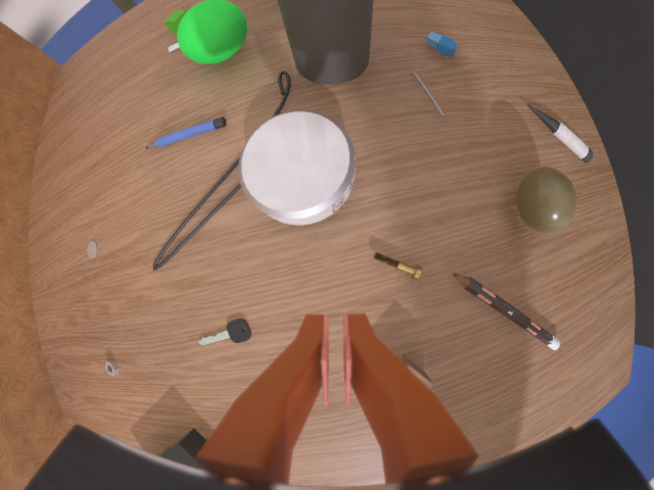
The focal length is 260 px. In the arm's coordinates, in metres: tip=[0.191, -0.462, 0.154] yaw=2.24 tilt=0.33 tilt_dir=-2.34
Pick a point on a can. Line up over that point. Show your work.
Can: pixel (297, 166)
Going straight down, the gripper lands at: (341, 302)
Gap right in the picture ≈ -0.027 m
Gap up in the picture ≈ 0.097 m
Picture right, in the arm's axes = (cos(yaw), sin(yaw)) = (cos(2.24), sin(2.24)) = (-0.620, 0.784)
Picture up, in the arm's axes = (-sin(yaw), cos(yaw)) = (-0.784, -0.620)
Move = gap right × picture right + gap up × picture up = -0.027 × (-0.620, 0.784) + 0.097 × (-0.784, -0.620) = (-0.059, -0.081) m
New position = tip + move = (0.191, -0.462) + (-0.059, -0.081) = (0.132, -0.543) m
Length of the move = √((-0.059)² + (-0.081)²) = 0.100 m
Already lined up (within 0.02 m)? 0.100 ≥ 0.02, so no
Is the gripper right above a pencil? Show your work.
Pencil: pixel (507, 310)
Going straight down, the gripper lands at: (341, 302)
Gap right in the picture ≈ 0.138 m
Gap up in the picture ≈ -0.013 m
Picture right, in the arm's axes = (cos(yaw), sin(yaw)) = (cos(2.24), sin(2.24)) = (-0.620, 0.784)
Picture up, in the arm's axes = (-sin(yaw), cos(yaw)) = (-0.784, -0.620)
Move = gap right × picture right + gap up × picture up = 0.138 × (-0.620, 0.784) + (-0.013) × (-0.784, -0.620) = (-0.075, 0.116) m
New position = tip + move = (0.191, -0.462) + (-0.075, 0.116) = (0.116, -0.346) m
Length of the move = √((-0.075)² + 0.116²) = 0.138 m
Lined up (within 0.02 m)? 0.138 ≥ 0.02, so no
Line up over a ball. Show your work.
Ball: pixel (546, 200)
Going straight down, the gripper lands at: (341, 302)
Gap right in the picture ≈ 0.155 m
Gap up in the picture ≈ 0.070 m
Picture right, in the arm's axes = (cos(yaw), sin(yaw)) = (cos(2.24), sin(2.24)) = (-0.620, 0.784)
Picture up, in the arm's axes = (-sin(yaw), cos(yaw)) = (-0.784, -0.620)
Move = gap right × picture right + gap up × picture up = 0.155 × (-0.620, 0.784) + 0.070 × (-0.784, -0.620) = (-0.151, 0.078) m
New position = tip + move = (0.191, -0.462) + (-0.151, 0.078) = (0.040, -0.384) m
Length of the move = √((-0.151)² + 0.078²) = 0.170 m
Already lined up (within 0.02 m)? 0.170 ≥ 0.02, so no
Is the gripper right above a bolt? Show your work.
Bolt: pixel (400, 265)
Going straight down, the gripper lands at: (341, 302)
Gap right in the picture ≈ 0.044 m
Gap up in the picture ≈ 0.028 m
Picture right, in the arm's axes = (cos(yaw), sin(yaw)) = (cos(2.24), sin(2.24)) = (-0.620, 0.784)
Picture up, in the arm's axes = (-sin(yaw), cos(yaw)) = (-0.784, -0.620)
Move = gap right × picture right + gap up × picture up = 0.044 × (-0.620, 0.784) + 0.028 × (-0.784, -0.620) = (-0.049, 0.017) m
New position = tip + move = (0.191, -0.462) + (-0.049, 0.017) = (0.142, -0.445) m
Length of the move = √((-0.049)² + 0.017²) = 0.052 m
Lined up (within 0.02 m)? 0.052 ≥ 0.02, so no
